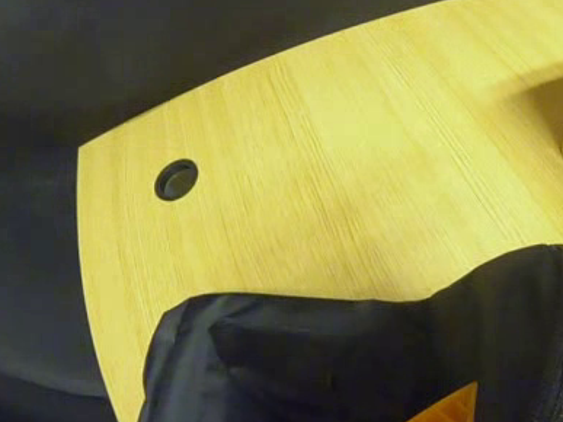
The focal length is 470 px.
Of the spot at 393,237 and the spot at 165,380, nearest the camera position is the spot at 165,380.
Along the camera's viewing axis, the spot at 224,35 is 21in out.
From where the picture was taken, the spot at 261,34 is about 22in away.
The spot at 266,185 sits 19in from the camera.
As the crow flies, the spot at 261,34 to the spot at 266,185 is 9in.
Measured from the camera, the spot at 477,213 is 16in away.
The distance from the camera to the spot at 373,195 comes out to 17in.
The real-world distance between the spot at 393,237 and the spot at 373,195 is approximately 2in.
